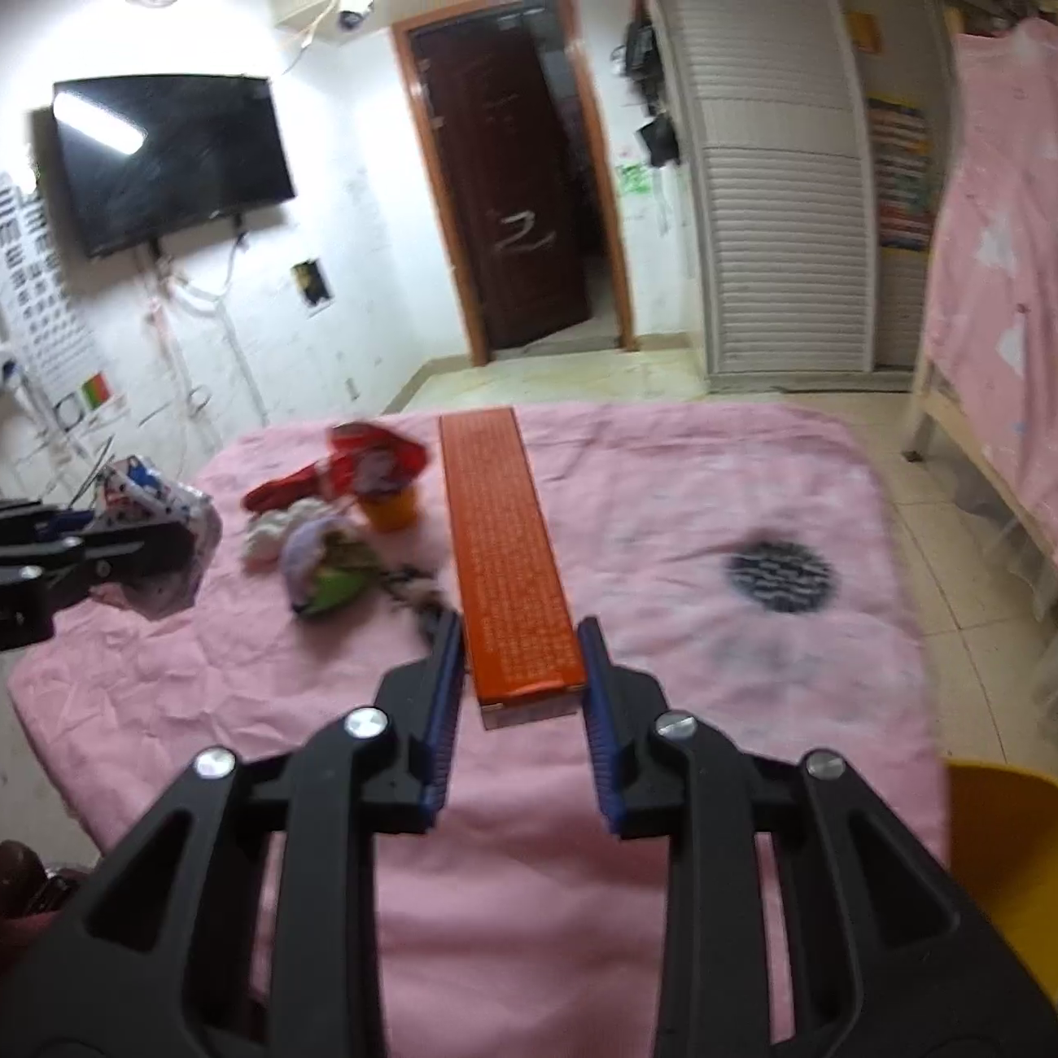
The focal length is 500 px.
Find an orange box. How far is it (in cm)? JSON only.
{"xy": [525, 655], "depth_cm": 9.9}
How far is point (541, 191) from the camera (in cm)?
245.1
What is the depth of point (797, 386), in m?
1.830
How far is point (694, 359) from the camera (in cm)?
225.7
